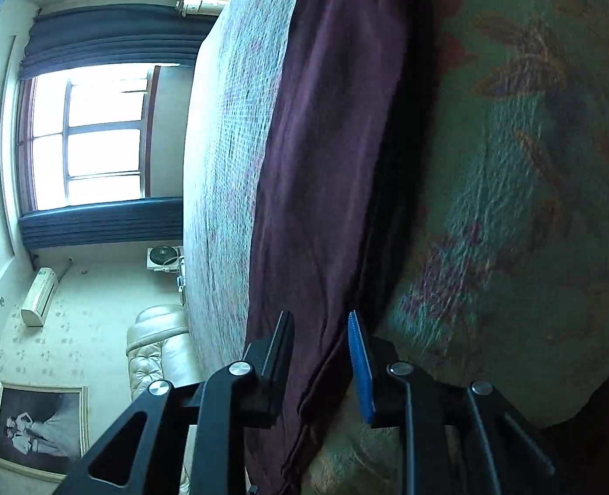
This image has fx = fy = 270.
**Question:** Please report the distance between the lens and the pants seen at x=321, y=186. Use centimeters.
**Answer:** 16 cm

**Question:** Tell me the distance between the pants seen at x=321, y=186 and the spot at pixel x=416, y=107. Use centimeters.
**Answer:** 7 cm

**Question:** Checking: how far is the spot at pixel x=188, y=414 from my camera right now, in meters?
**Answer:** 0.07 m

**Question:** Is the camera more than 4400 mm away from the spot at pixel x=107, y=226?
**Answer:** nope

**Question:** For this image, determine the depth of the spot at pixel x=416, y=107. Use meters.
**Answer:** 0.10 m

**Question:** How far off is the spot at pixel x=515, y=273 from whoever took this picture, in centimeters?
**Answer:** 7 cm

